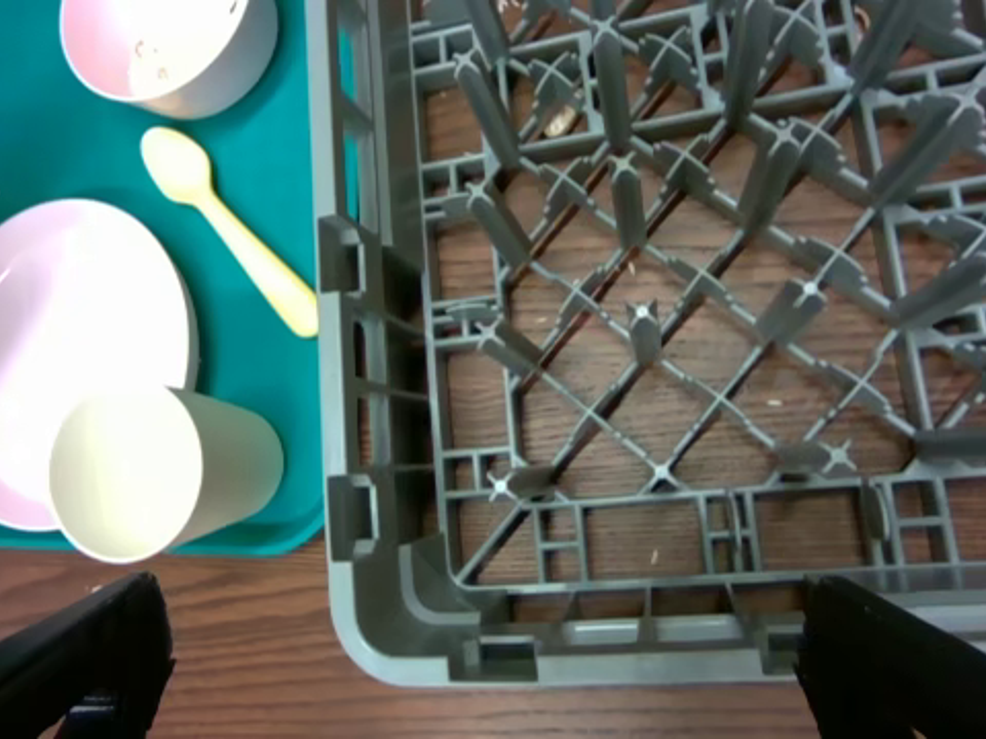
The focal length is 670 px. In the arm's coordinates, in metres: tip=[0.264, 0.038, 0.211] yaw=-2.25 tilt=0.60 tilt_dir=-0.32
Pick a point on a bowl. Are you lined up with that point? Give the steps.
Bowl: pixel (167, 54)
Spot straight below the gripper: (595, 503)
Error right in the image ≈ -0.240 m
Error up in the image ≈ 0.248 m
Image right, in the arm's axes = (cos(yaw), sin(yaw)) = (cos(-2.25), sin(-2.25)) = (-0.628, -0.778)
Image up, in the arm's axes = (-sin(yaw), cos(yaw)) = (0.778, -0.628)
Move = error right × image right + error up × image up = -0.240 × (-0.628, -0.778) + 0.248 × (0.778, -0.628) = (0.344, 0.031) m
New position = tip + move = (0.264, 0.038) + (0.344, 0.031) = (0.608, 0.069) m
Distance to move = √(0.344² + 0.031²) = 0.345 m
Lined up (within 0.02 m)? 0.345 ≥ 0.02, so no
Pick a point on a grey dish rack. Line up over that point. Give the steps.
Grey dish rack: pixel (937, 70)
Spot straight below the gripper: (595, 503)
Error right in the image ≈ 0.147 m
Error up in the image ≈ 0.184 m
Image right, in the arm's axes = (cos(yaw), sin(yaw)) = (cos(-2.25), sin(-2.25)) = (-0.628, -0.778)
Image up, in the arm's axes = (-sin(yaw), cos(yaw)) = (0.778, -0.628)
Move = error right × image right + error up × image up = 0.147 × (-0.628, -0.778) + 0.184 × (0.778, -0.628) = (0.051, -0.230) m
New position = tip + move = (0.264, 0.038) + (0.051, -0.230) = (0.315, -0.192) m
Distance to move = √(0.051² + (-0.230)²) = 0.236 m
Already lined up (within 0.02 m)? 0.236 ≥ 0.02, so no
